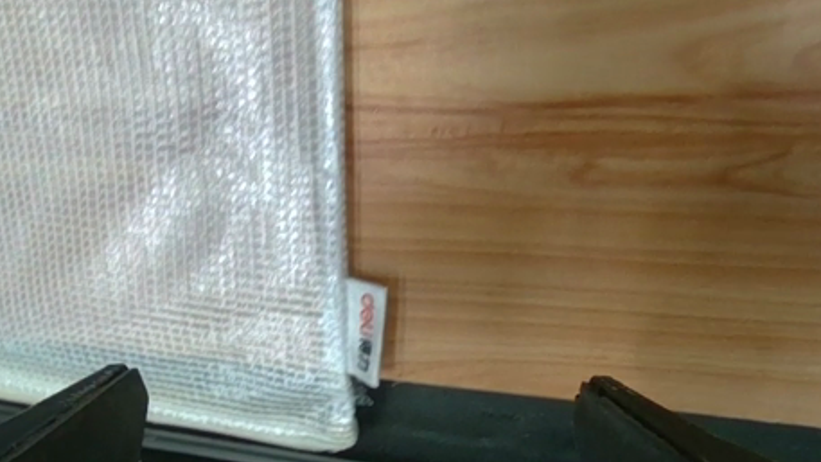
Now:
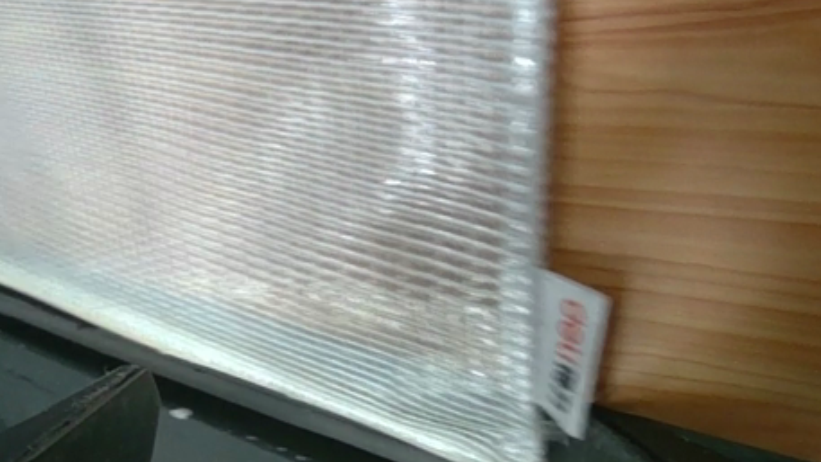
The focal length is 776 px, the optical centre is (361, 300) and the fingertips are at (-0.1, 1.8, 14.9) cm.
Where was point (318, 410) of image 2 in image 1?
[166, 423]
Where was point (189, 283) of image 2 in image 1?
[62, 332]
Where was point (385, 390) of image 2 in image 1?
[220, 394]
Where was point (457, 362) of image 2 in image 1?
[283, 358]
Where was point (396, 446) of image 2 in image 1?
[233, 441]
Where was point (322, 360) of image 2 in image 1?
[162, 379]
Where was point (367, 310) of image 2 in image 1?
[210, 329]
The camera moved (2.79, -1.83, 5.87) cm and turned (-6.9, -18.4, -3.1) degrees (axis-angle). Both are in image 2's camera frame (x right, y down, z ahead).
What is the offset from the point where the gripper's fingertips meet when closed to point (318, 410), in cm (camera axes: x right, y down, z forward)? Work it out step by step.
In image 1: (166, 423)
Lens distortion: small
Without the rotation = (166, 423) rotated by (6.9, 18.4, 3.1) degrees = (417, 322)
Disparity in x = 417 - 318 = 99 px
Pixels from centre = 417 - 361 = 56 px
Depth = (focal length · move right - pixels from centre · move ahead) / disparity = (776 · 2.79 - 56 · 5.87) / 99 = (2165.04 - 328.72) / 99 = 1836.32 / 99 = 18.5 cm
Right of the camera = (x - centre x) · depth / focal length = (318 - 361) · 18.5 / 776 = -1.0 cm
Down from the camera = (y - centre y) · depth / focal length = (410 - 300) · 18.5 / 776 = 2.6 cm
Offset = (right, down, depth) - fingertips = (-1.0, 2.6, 18.5) - (-0.1, 1.8, 14.9) = (-0.9, 0.8, 3.6) cm
If I closed now, would that point be between the fingertips? no
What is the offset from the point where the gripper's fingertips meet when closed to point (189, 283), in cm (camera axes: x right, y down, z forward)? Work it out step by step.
In image 1: (62, 332)
Lens distortion: small
Without the rotation = (62, 332) rotated by (6.9, 18.4, 3.1) degrees = (326, 230)
Disparity in x = 326 - 189 = 137 px
Pixels from centre = 326 - 361 = -35 px
Depth = (focal length · move right - pixels from centre · move ahead) / disparity = (776 · 2.79 - (-35) · 5.87) / 137 = (2165.04 - (-205.45)) / 137 = 2370.49 / 137 = 17.3 cm
Right of the camera = (x - centre x) · depth / focal length = (189 - 361) · 17.3 / 776 = -3.8 cm
Down from the camera = (y - centre y) · depth / focal length = (283 - 300) · 17.3 / 776 = -0.4 cm
Offset = (right, down, depth) - fingertips = (-3.8, -0.4, 17.3) - (-0.1, 1.8, 14.9) = (-3.7, -2.2, 2.4) cm
If I closed now, would that point be between the fingertips? no
